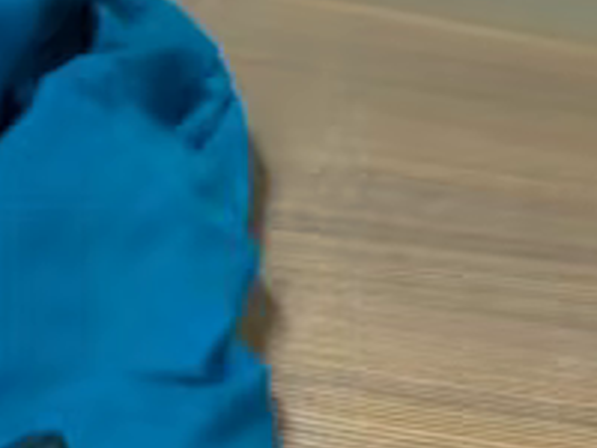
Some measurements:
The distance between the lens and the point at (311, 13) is 23.1 inches.
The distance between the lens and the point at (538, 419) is 13.5 inches.
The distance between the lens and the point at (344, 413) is 13.3 inches.
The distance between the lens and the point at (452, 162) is 18.7 inches.
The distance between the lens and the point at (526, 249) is 16.8 inches.
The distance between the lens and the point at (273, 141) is 18.4 inches.
